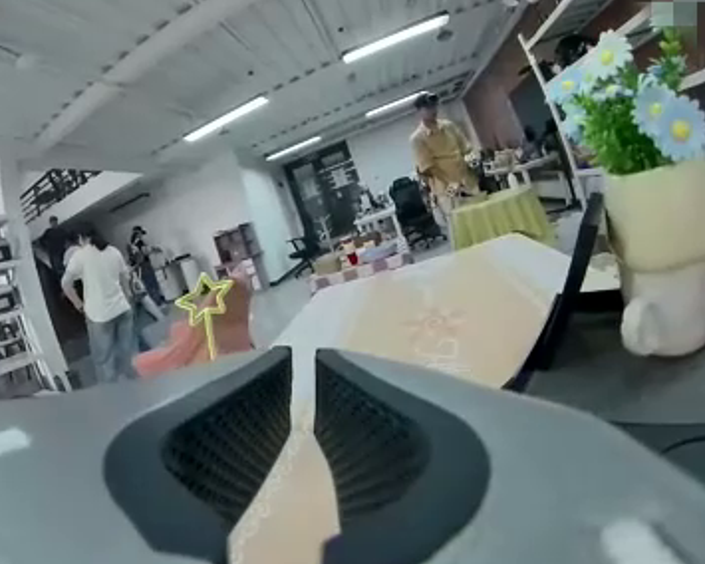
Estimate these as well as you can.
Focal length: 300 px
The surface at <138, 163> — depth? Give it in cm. 355.2 cm.
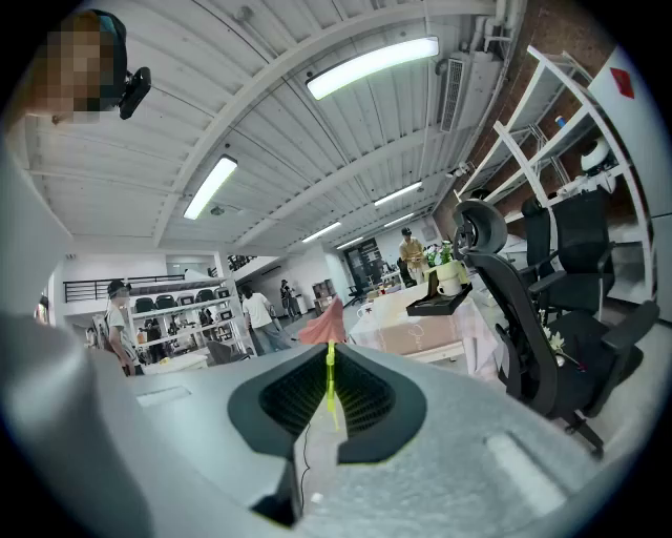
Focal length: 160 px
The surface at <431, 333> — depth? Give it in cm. 59.7 cm.
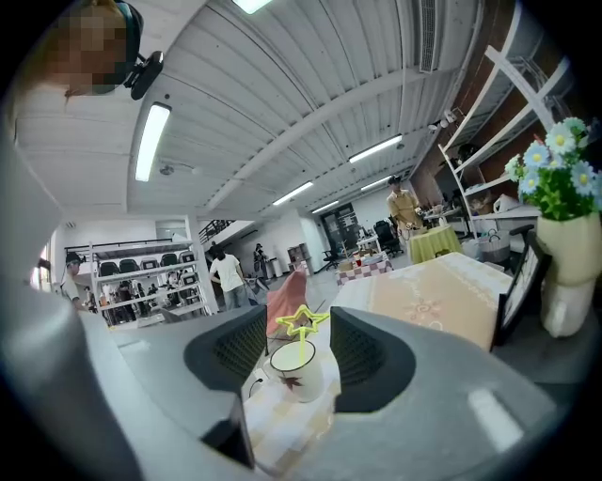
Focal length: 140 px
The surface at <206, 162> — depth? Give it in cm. 197.5 cm.
